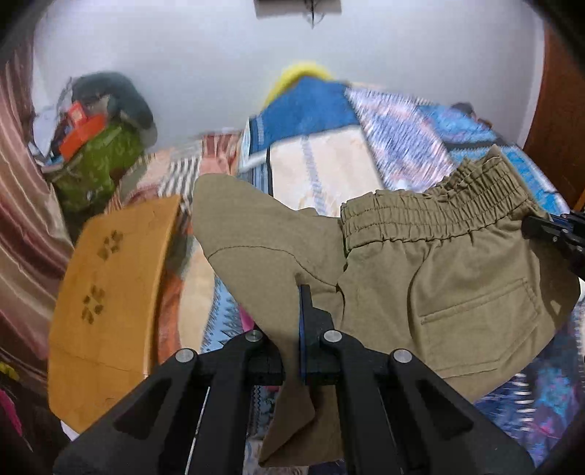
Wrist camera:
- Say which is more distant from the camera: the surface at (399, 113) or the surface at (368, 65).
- The surface at (368, 65) is the more distant one.
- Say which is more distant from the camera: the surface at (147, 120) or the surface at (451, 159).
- The surface at (147, 120) is the more distant one.
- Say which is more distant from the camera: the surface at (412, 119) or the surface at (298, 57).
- The surface at (298, 57) is the more distant one.
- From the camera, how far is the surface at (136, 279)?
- 29.6 centimetres.
